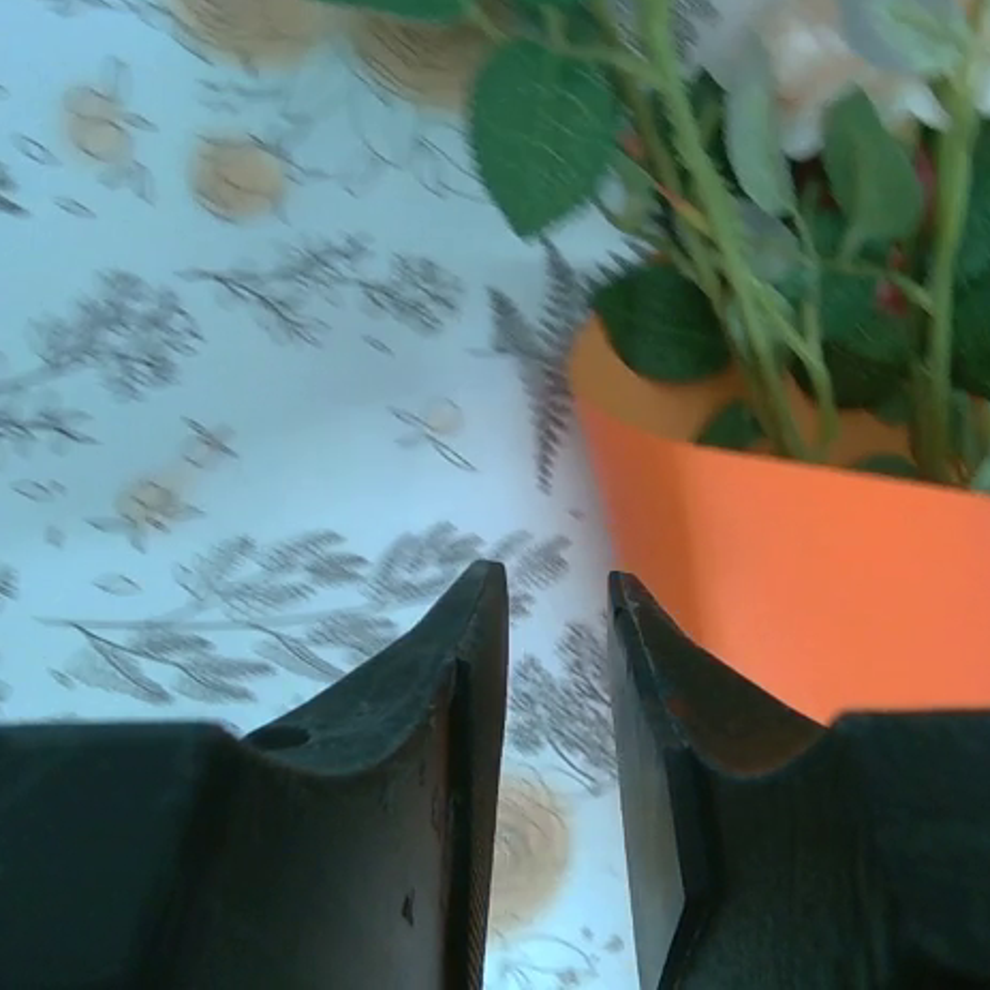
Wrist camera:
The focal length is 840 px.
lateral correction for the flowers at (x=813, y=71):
right
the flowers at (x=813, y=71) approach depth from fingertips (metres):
0.10
